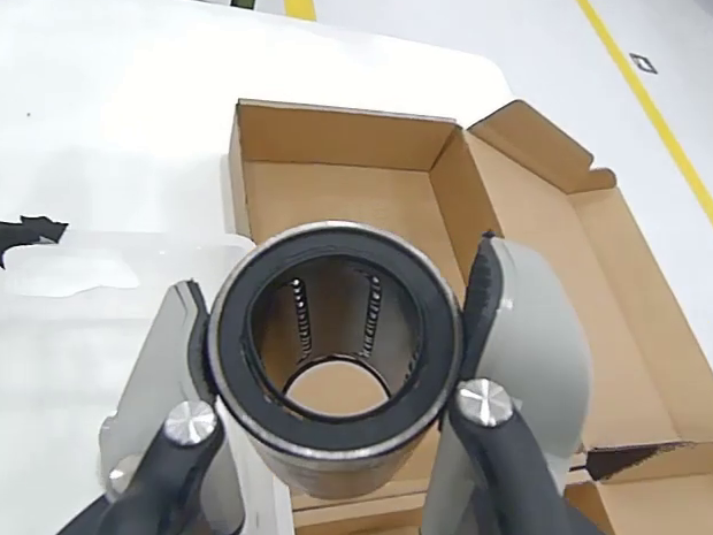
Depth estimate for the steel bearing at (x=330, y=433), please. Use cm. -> The steel bearing at (x=330, y=433) sits 10.2 centimeters from the camera.
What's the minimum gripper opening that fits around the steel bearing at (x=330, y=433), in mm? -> To grasp the steel bearing at (x=330, y=433), the gripper must open about 51 millimeters.
